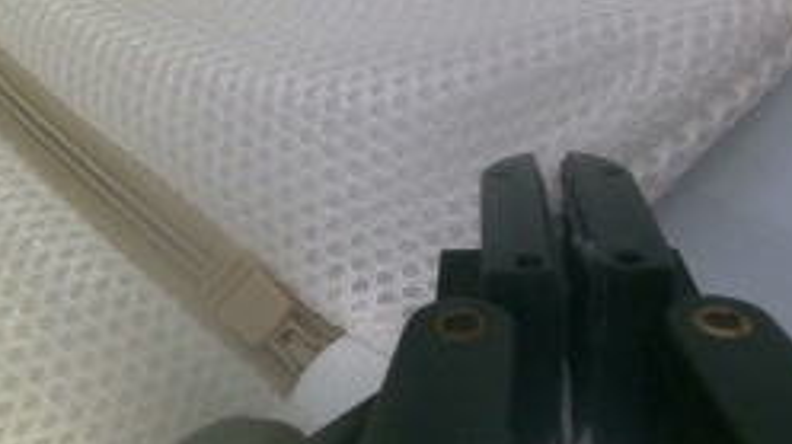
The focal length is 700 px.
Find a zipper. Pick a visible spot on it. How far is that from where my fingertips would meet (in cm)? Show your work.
Where the fingertips would meet: at (545, 212), depth ≈ 11.2 cm
Zipper: at (215, 276), depth ≈ 10.4 cm
Forward = object depth - fingertip depth = 10.4 - 11.2 = -0.8 cm
Right of the fingertips ≈ -5.0 cm
Down from the fingertips ≈ 0.9 cm
Straight-line distance = √(forward² + right² + down²) = √((-0.8)² + (-5.0)² + 0.9²) = 5.1 cm
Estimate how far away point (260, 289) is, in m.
0.102
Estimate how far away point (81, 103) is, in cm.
14.1
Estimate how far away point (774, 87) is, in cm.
13.0
